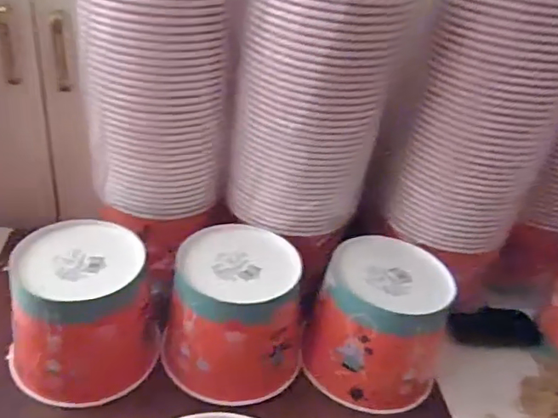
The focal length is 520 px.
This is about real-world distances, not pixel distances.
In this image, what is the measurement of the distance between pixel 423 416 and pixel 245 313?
0.257 metres

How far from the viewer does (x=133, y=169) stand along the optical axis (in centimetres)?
58.0

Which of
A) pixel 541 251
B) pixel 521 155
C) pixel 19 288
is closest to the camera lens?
pixel 19 288

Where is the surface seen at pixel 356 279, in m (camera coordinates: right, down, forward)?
(0.084, 0.078, 0.570)

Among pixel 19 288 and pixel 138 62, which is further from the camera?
pixel 138 62

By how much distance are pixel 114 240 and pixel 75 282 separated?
67mm

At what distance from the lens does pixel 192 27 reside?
51.0 centimetres

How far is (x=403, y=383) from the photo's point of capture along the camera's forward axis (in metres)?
0.575

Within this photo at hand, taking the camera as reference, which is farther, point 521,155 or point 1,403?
point 521,155

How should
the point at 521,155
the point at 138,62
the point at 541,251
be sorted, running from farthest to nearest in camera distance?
the point at 541,251 > the point at 521,155 > the point at 138,62

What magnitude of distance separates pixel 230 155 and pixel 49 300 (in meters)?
0.256

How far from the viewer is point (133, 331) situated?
1.738 ft

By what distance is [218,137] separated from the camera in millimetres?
582

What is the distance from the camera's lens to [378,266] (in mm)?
591

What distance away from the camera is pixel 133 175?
58.4 centimetres

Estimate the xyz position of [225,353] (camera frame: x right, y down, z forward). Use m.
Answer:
(-0.056, 0.151, 0.533)

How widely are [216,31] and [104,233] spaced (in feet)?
0.789

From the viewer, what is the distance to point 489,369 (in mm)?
672

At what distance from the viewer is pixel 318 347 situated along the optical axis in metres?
0.588

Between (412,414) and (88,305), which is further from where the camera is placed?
(412,414)

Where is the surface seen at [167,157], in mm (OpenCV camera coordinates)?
(-127, -59, 583)

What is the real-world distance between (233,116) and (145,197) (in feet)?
0.459

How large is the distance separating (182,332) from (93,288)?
102mm
